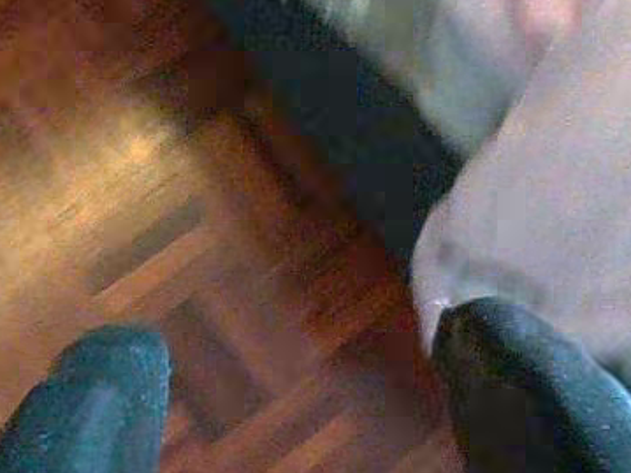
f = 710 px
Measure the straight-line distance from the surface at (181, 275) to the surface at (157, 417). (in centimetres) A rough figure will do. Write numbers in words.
Sixty-three centimetres.

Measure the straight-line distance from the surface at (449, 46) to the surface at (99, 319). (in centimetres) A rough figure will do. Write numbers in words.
Forty-three centimetres.

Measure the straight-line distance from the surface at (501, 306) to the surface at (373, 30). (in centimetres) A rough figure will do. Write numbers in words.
Forty-seven centimetres.

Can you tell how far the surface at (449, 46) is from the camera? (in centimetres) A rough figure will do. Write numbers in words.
Forty-seven centimetres.

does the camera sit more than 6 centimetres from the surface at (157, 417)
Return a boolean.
True

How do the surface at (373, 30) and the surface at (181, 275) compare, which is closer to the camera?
The surface at (373, 30).

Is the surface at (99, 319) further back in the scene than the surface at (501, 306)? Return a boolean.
True

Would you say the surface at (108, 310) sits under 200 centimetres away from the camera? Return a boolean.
True

